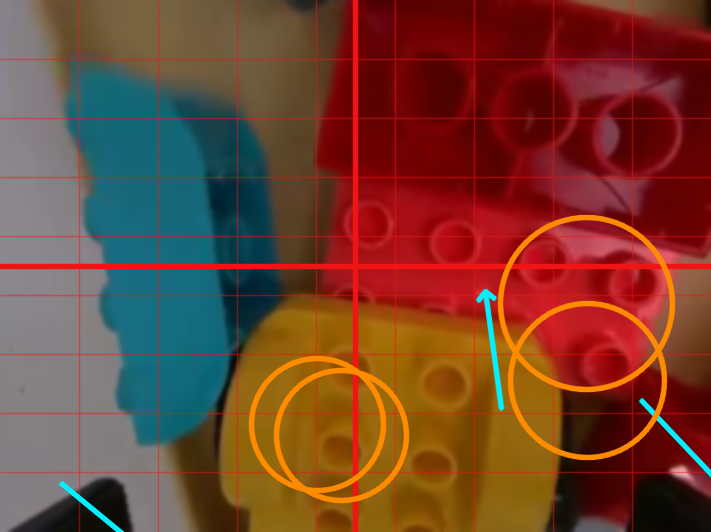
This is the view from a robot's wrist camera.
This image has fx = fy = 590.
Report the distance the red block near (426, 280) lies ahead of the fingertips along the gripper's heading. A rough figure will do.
around 3 cm

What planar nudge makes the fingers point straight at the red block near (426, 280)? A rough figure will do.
1 cm right, then 3 cm up

